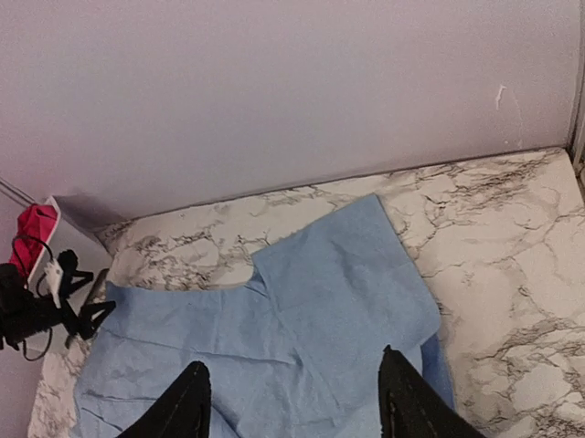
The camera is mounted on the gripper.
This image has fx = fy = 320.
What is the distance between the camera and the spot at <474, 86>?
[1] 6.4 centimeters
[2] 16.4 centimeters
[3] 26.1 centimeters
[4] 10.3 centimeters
[3] 26.1 centimeters
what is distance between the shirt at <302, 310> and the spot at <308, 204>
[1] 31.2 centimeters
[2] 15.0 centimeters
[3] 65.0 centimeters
[2] 15.0 centimeters
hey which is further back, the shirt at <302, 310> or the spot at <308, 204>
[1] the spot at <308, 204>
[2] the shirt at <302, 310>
[1] the spot at <308, 204>
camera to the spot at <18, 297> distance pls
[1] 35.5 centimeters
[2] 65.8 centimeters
[1] 35.5 centimeters
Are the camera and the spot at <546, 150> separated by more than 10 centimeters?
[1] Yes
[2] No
[1] Yes
